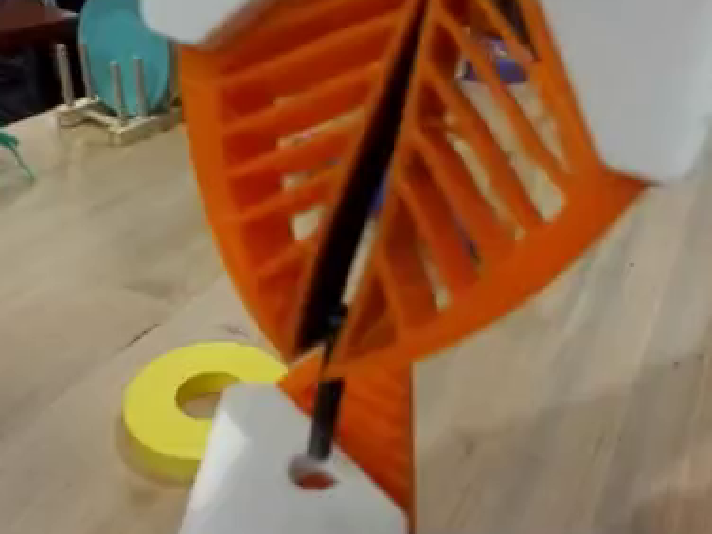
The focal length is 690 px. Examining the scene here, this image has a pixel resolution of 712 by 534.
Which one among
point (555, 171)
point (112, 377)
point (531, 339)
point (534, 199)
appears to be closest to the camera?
point (555, 171)

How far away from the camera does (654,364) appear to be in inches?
16.87

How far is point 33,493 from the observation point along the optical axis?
1.102ft

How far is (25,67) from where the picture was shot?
214.5 centimetres

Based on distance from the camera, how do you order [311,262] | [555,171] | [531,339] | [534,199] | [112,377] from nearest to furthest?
[555,171] → [311,262] → [112,377] → [531,339] → [534,199]

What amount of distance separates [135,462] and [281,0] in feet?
0.941

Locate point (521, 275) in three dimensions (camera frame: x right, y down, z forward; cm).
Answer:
(2.8, 0.1, 11.5)

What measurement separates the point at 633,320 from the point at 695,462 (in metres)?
0.127

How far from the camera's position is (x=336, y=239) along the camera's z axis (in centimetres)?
13.4

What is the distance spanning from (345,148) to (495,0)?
3.5cm

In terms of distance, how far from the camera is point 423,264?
5.03 inches

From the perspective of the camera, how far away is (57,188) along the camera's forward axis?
59.3cm

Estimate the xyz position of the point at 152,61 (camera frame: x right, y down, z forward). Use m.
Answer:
(-0.190, -0.193, 0.676)

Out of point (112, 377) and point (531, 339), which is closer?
point (112, 377)

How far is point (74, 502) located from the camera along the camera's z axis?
1.089ft

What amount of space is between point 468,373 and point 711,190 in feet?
1.249

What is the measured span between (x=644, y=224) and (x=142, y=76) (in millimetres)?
483

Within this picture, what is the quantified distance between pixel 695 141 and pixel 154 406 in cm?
32.0

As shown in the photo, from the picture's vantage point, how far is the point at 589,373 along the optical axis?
41.9 centimetres

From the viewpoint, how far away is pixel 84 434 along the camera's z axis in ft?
1.206

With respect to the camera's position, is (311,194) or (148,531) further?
(148,531)

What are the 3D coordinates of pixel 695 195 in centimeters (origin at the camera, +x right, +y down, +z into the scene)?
(31.9, -6.7, 63.0)
